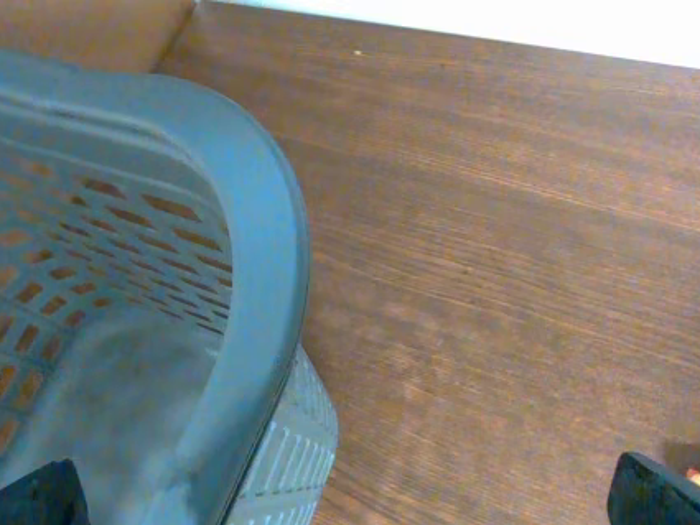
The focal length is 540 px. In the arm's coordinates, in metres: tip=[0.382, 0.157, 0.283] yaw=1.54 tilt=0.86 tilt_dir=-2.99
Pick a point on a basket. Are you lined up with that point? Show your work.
Basket: pixel (242, 247)
Going straight down, the gripper lands at: (440, 508)
Error right in the picture ≈ -0.030 m
Error up in the picture ≈ 0.057 m
Picture right, in the arm's axes = (cos(yaw), sin(yaw)) = (cos(1.54), sin(1.54)) = (0.031, 1.000)
Picture up, in the arm's axes = (-sin(yaw), cos(yaw)) = (-1.000, 0.031)
Move = error right × picture right + error up × picture up = -0.030 × (0.031, 1.000) + 0.057 × (-1.000, 0.031) = (-0.058, -0.028) m
New position = tip + move = (0.382, 0.157) + (-0.058, -0.028) = (0.324, 0.129) m
Length of the move = √((-0.058)² + (-0.028)²) = 0.064 m
Lined up (within 0.02 m)? 0.064 ≥ 0.02, so no
